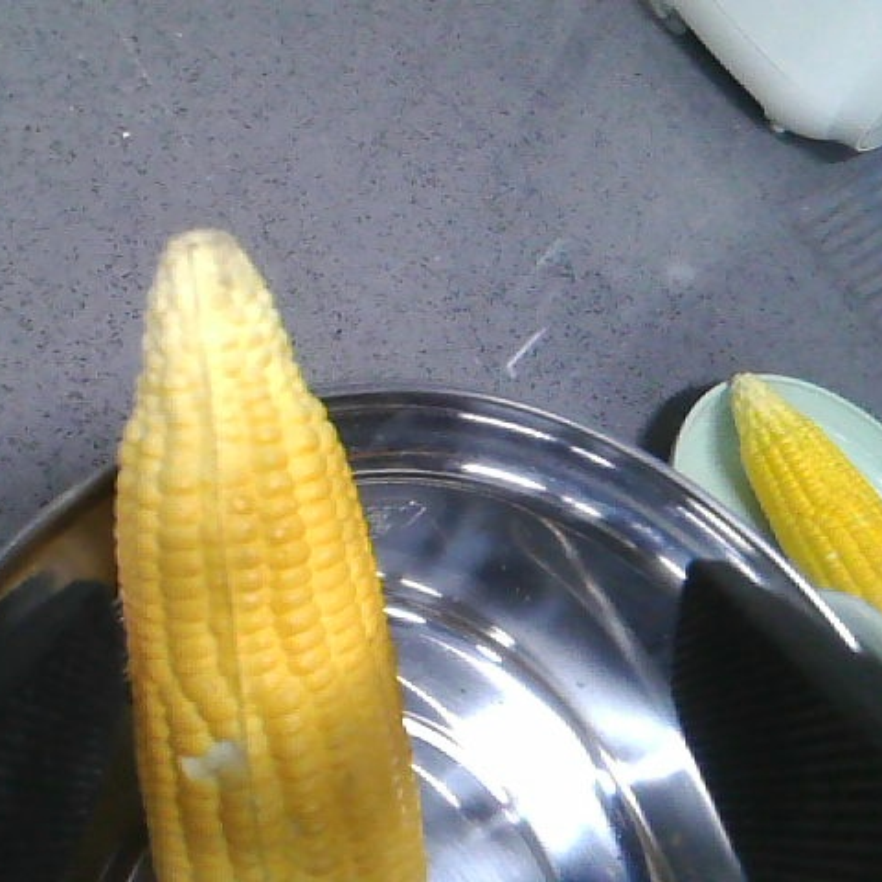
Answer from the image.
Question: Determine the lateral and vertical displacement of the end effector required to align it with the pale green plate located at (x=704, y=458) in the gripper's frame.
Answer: 15.1 centimetres right and 11.2 centimetres down.

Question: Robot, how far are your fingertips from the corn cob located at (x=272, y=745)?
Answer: 3.9 centimetres.

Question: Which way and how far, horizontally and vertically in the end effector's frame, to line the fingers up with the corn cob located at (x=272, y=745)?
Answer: 2.0 centimetres left and 3.1 centimetres down.

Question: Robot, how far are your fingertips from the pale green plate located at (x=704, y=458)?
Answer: 34.6 centimetres.

